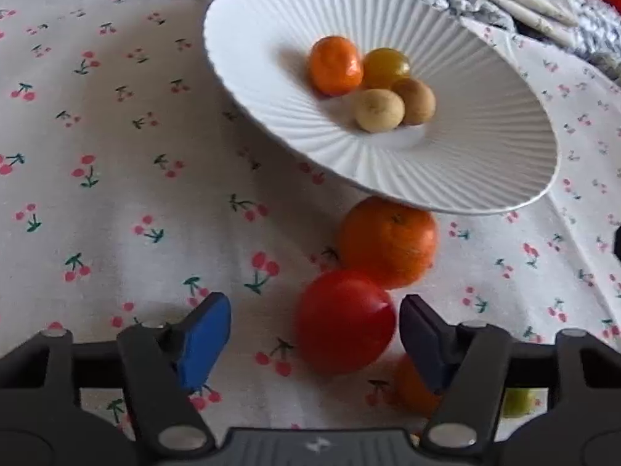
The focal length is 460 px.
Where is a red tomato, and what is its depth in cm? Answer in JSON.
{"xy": [344, 322], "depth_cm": 15.3}
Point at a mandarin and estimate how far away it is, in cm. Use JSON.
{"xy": [336, 65], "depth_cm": 24.5}
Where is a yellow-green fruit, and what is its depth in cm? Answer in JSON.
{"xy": [385, 68], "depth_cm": 26.9}
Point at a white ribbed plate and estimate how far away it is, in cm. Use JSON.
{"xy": [260, 26], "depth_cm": 25.4}
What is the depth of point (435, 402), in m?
0.152
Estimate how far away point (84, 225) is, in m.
0.170
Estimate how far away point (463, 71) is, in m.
0.299
